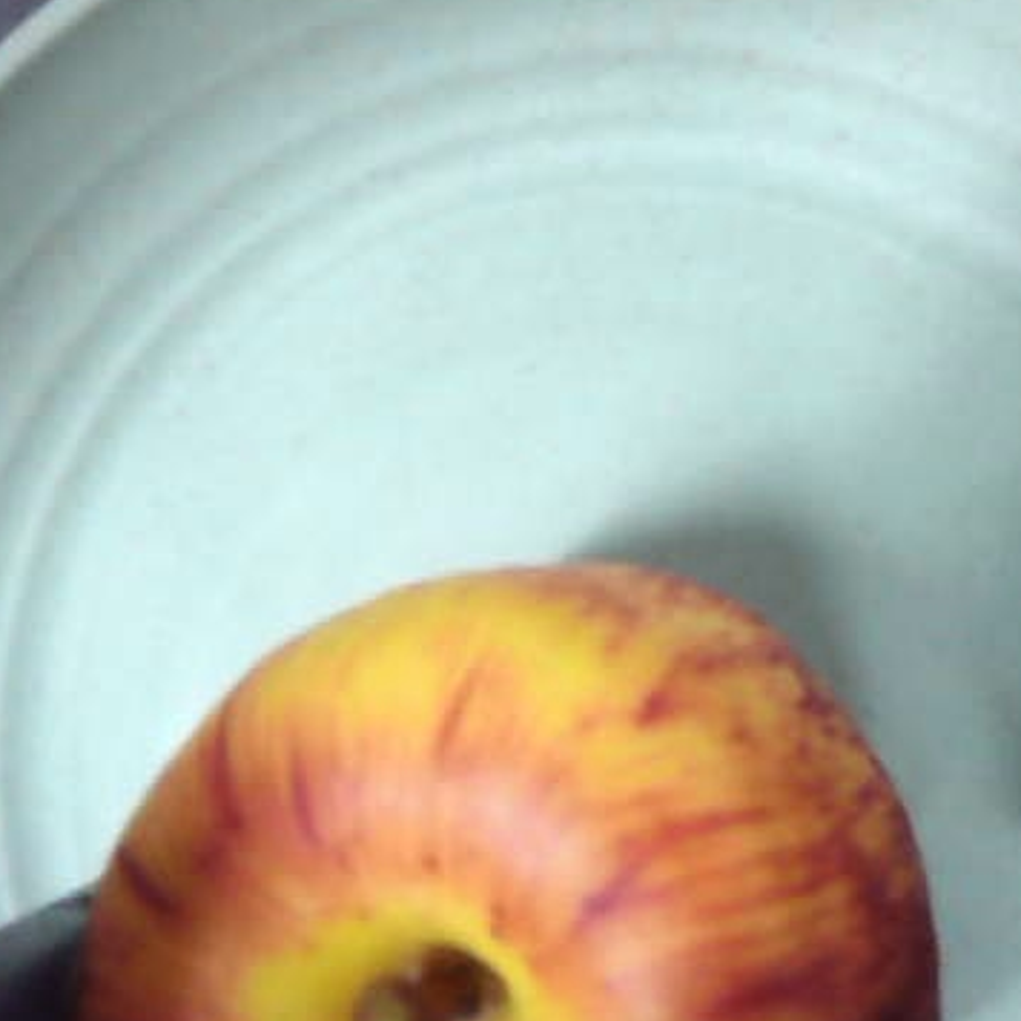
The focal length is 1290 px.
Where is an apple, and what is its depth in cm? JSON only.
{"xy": [511, 939], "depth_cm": 8.6}
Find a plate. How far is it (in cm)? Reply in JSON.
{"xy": [1016, 316], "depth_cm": 14.2}
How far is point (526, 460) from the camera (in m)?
0.15
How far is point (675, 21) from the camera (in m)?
0.14
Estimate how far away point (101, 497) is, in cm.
15.0
